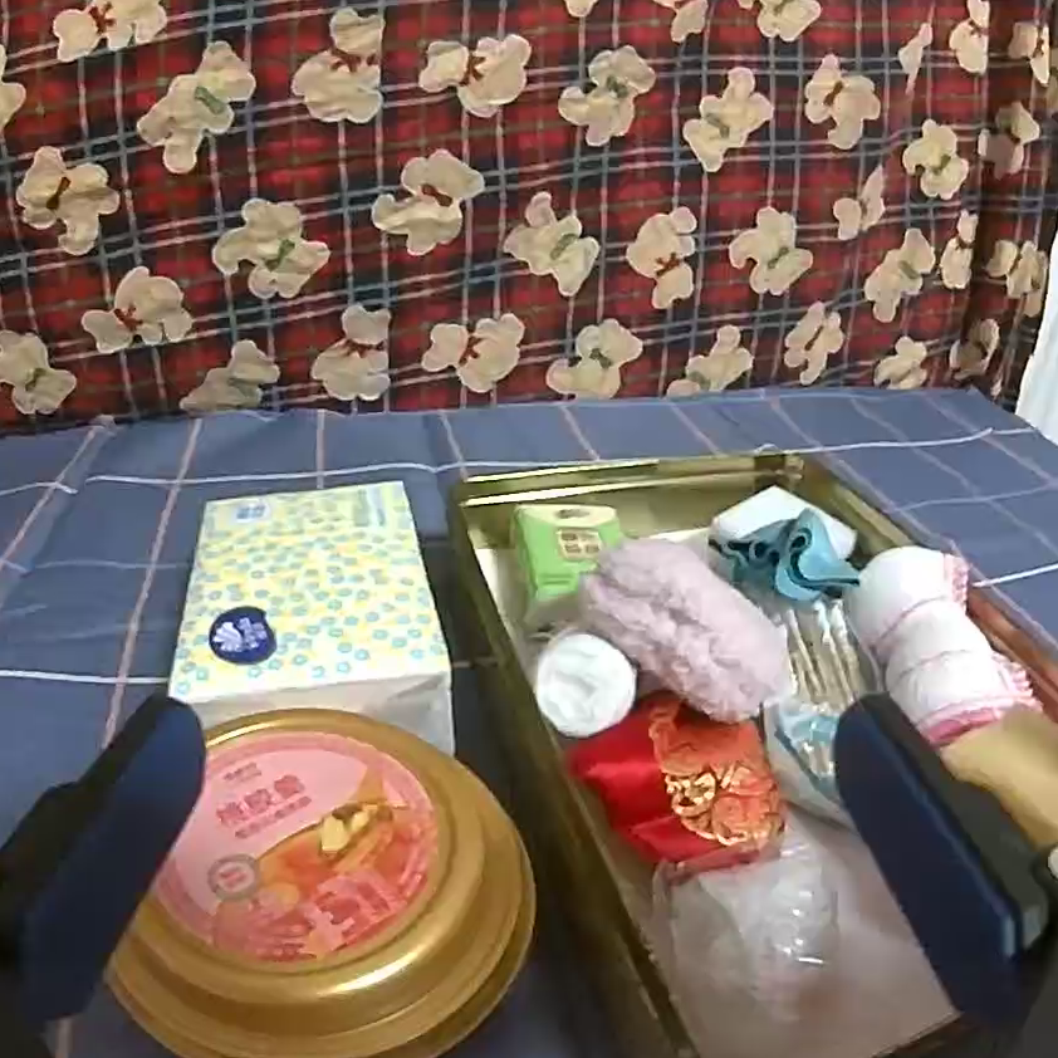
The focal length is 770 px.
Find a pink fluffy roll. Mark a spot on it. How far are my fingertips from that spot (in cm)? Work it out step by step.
Where the fingertips would meet: at (514, 685), depth ~ 13.1 cm
Pink fluffy roll: at (652, 598), depth ~ 22.0 cm
Forward = object depth - fingertip depth = 22.0 - 13.1 = 8.9 cm
Right of the fingertips ~ 4.0 cm
Down from the fingertips ~ -0.2 cm
Total distance = sqrt(forward**2 + right**2 + down**2) = sqrt(8.9**2 + 4.0**2 + (-0.2)**2) = 9.8 cm
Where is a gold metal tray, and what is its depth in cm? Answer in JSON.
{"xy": [589, 870], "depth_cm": 18.0}
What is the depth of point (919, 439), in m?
0.561
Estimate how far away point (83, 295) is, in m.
0.446
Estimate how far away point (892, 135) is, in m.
0.546
